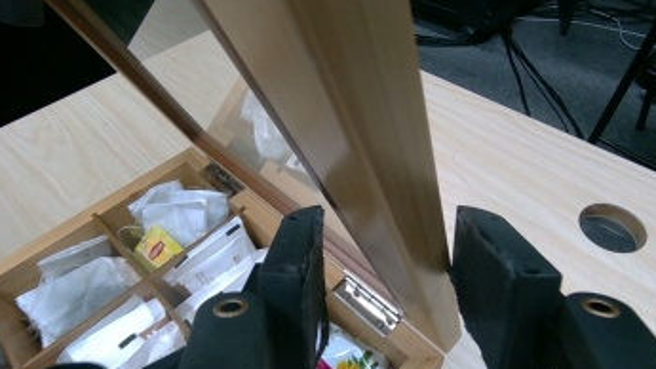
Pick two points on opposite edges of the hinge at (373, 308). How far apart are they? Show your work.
True size ≈ 3.7 cm
Opposite edges: (342, 282), (394, 326)
Size in pixels = √((394 − 342)² + (326 − 282)²) = 68 px
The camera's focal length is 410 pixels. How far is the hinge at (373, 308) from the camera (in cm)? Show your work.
Depth = focal length × true size ÷ size in pixels = 410 × 3.7 ÷ 68 = 22.3 cm
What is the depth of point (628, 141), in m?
1.27
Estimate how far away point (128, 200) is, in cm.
27.6
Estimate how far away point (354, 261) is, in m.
0.23
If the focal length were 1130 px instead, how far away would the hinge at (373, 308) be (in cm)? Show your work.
Depth = focal length × true size ÷ size in pixels = 1130 × 3.7 ÷ 68 = 61.5 cm
